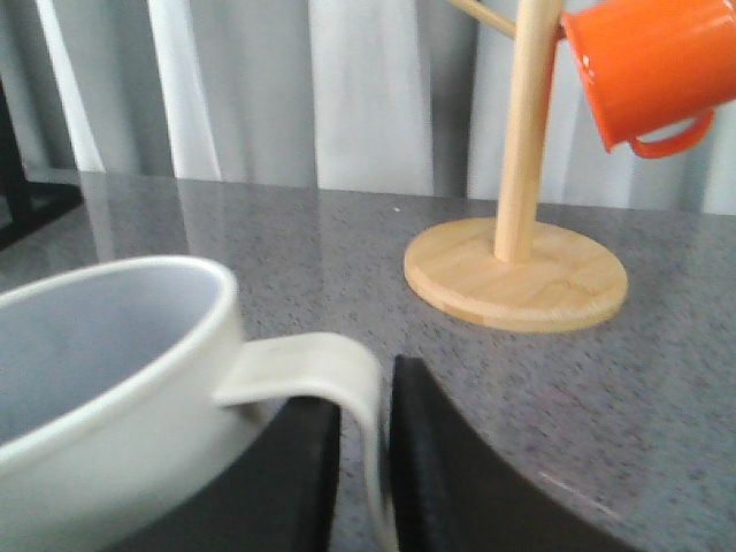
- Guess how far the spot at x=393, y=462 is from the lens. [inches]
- I'd estimate 4.1 inches.
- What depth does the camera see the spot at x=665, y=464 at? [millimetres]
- Roughly 217 millimetres.
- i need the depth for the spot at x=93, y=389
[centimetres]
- Looks like 13.3 centimetres.
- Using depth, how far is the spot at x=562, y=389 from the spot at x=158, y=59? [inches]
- They're about 16.5 inches apart.
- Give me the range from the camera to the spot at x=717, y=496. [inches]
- It's 8.0 inches away.
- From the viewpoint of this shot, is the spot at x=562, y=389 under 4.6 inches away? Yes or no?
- no
